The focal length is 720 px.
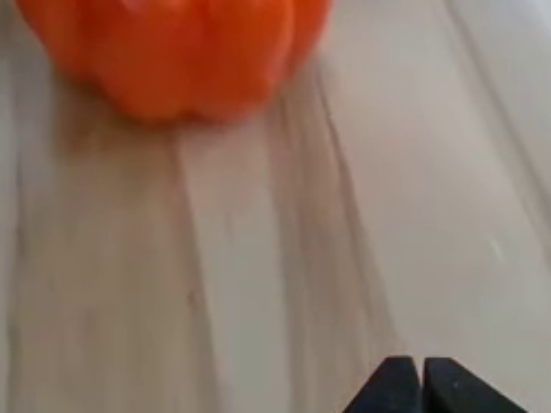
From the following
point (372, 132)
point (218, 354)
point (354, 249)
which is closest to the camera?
point (218, 354)

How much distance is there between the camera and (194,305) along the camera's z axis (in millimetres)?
172

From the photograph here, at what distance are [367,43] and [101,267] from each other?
0.114 metres

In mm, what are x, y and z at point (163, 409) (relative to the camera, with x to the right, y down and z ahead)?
(-24, 43, 155)

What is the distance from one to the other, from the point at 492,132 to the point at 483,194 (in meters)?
0.026

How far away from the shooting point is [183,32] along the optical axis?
17.7 centimetres

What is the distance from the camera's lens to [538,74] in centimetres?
23.6

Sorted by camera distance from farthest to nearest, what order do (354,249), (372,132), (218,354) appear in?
(372,132), (354,249), (218,354)

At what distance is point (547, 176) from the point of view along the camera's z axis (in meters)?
0.207

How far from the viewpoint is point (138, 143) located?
0.662 ft

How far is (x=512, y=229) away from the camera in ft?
0.635

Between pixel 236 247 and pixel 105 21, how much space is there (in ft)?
0.198

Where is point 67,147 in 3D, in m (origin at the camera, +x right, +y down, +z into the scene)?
(-0.053, -0.015, 0.198)

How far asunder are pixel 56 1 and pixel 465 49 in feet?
0.418

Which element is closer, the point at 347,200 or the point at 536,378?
the point at 536,378

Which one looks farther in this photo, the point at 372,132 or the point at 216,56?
the point at 372,132

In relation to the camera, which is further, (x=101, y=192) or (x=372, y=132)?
(x=372, y=132)

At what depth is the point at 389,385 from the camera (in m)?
0.091

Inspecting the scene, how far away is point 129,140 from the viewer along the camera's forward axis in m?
0.202

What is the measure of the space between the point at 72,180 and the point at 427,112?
103mm

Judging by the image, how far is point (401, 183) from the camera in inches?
7.90

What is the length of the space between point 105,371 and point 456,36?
15.8 cm

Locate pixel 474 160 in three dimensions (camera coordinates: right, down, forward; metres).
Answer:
(0.058, -0.013, 0.209)
